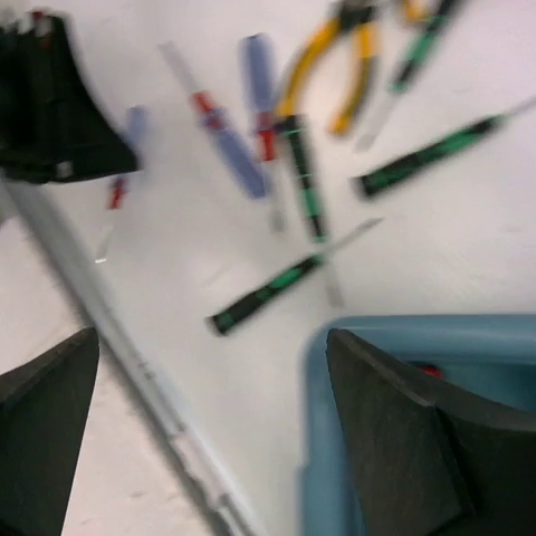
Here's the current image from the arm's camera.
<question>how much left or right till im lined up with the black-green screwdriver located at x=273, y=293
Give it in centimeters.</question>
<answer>right by 4.5</answer>
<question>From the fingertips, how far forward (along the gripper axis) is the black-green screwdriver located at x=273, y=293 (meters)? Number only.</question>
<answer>0.125</answer>
